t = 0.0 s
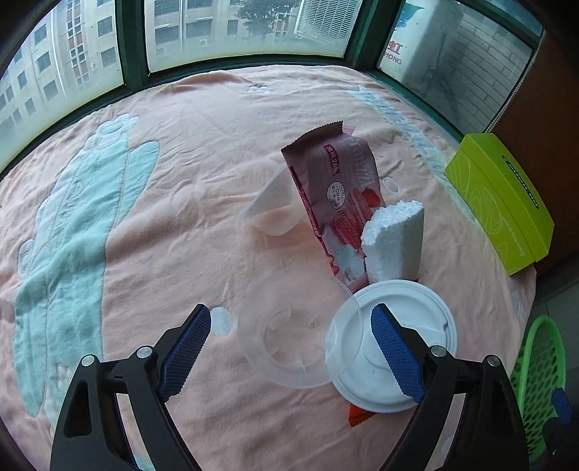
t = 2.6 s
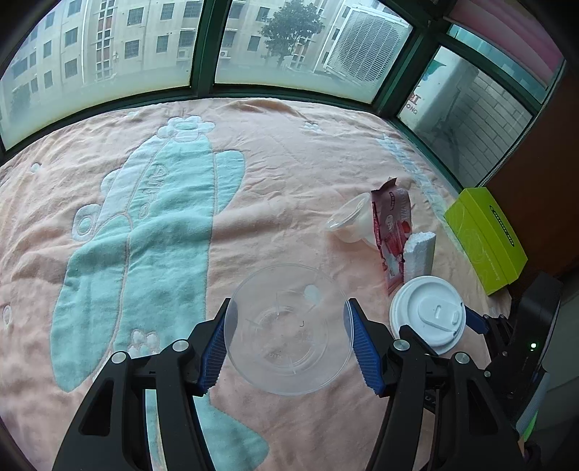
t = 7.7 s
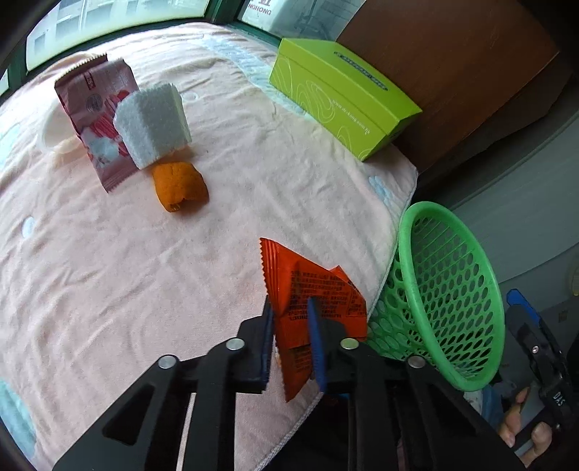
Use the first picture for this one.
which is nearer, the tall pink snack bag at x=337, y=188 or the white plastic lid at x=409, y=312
white plastic lid

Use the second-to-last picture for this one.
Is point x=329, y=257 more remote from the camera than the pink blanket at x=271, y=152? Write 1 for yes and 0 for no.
0

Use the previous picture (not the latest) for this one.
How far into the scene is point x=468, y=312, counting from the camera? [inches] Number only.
7.3

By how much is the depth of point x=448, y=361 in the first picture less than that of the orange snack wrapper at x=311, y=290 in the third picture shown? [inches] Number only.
2.5

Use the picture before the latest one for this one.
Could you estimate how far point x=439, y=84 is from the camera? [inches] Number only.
23.5

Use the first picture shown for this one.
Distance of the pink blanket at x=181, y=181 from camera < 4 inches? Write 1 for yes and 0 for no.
0

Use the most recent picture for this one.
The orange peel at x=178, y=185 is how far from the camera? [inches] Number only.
5.6

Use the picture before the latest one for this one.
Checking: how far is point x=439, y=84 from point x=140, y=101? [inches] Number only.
42.6

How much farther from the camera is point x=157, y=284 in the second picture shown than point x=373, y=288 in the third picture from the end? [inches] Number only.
1.5

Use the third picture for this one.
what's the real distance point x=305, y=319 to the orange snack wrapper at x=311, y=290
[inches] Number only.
0.7

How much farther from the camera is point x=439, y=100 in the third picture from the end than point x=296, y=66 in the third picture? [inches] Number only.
17.4

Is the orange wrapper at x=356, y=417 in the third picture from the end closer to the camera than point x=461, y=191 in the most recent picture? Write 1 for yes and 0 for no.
1

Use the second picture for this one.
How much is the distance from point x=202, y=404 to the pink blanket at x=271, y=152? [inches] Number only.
13.5

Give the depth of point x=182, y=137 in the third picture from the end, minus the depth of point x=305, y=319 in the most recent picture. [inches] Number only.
4.6

